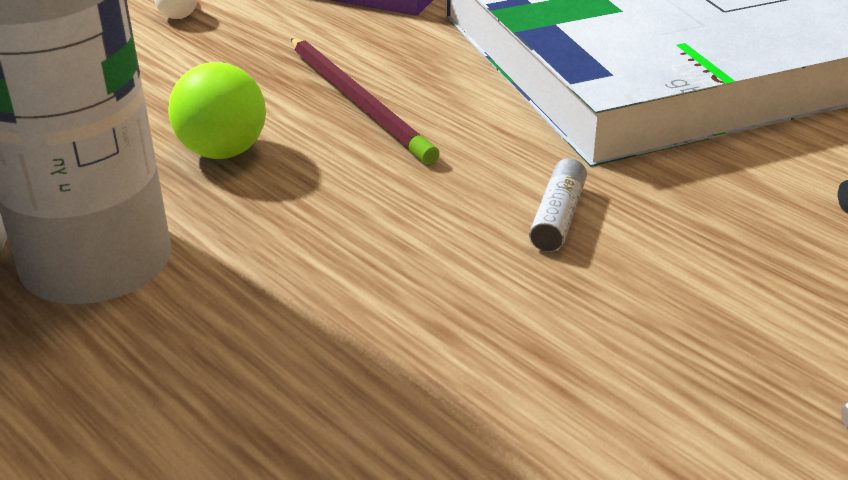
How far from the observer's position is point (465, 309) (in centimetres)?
41.1

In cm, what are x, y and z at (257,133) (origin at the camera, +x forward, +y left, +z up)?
(48.7, 7.4, 4.7)

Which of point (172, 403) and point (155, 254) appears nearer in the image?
point (172, 403)

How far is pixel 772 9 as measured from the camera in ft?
1.82

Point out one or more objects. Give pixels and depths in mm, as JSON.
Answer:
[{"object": "pencil", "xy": [368, 103], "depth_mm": 523}, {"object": "ball", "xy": [217, 110], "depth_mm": 470}]

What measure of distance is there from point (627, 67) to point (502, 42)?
0.08 meters

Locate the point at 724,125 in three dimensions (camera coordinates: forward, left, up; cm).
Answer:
(50.9, -13.9, 5.3)

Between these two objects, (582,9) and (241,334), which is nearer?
(241,334)

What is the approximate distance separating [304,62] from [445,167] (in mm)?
126

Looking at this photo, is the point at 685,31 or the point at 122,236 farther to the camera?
the point at 685,31

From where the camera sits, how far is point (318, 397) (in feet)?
1.23

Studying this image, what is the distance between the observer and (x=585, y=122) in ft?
1.60

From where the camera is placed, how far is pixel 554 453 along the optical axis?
0.35 metres

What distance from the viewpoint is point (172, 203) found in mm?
470

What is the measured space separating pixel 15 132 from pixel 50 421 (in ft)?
0.32

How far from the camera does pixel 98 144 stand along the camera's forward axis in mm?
382

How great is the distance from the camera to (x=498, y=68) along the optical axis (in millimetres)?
564

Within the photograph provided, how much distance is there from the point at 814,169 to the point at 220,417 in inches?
11.17
